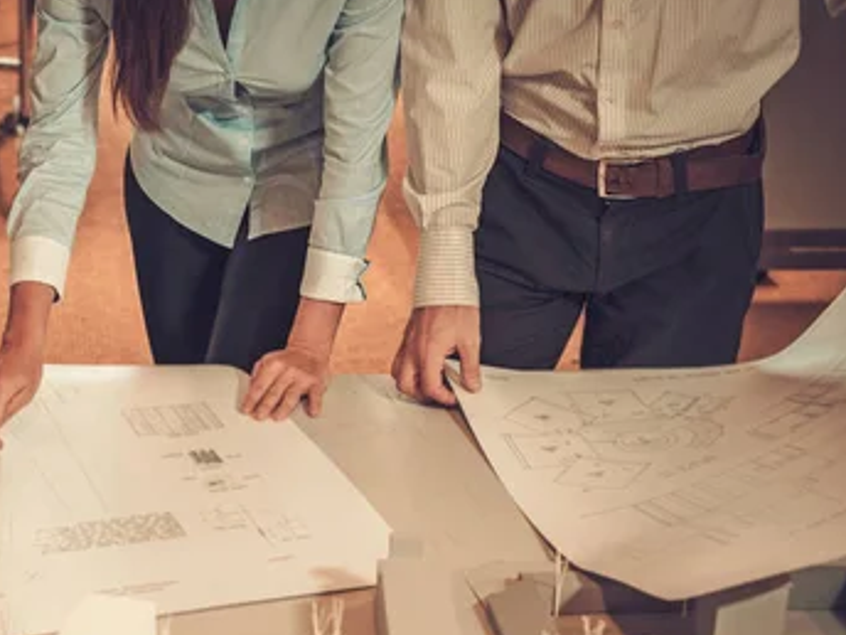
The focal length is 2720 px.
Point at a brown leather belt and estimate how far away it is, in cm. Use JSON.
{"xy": [645, 171], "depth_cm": 352.8}
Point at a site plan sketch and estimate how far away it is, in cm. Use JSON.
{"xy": [50, 493], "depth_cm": 323.4}
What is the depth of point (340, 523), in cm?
320.5
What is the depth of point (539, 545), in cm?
316.8
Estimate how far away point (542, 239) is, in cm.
360.6
